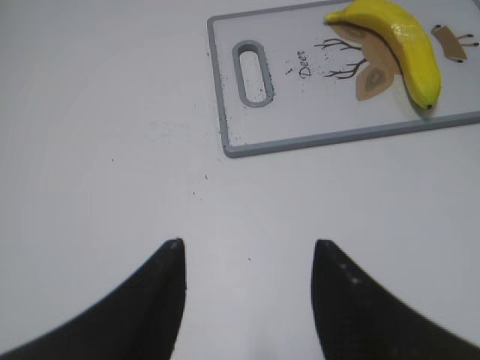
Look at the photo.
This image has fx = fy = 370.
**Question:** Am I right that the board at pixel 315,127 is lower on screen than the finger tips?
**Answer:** No.

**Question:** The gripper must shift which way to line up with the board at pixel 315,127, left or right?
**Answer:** Right.

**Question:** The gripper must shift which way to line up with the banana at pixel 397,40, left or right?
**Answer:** Right.

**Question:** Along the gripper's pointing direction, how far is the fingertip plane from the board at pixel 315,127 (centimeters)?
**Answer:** 29.4 centimeters.

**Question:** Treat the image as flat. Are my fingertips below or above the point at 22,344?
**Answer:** Above.

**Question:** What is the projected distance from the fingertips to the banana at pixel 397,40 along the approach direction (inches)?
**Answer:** 13.6 inches.

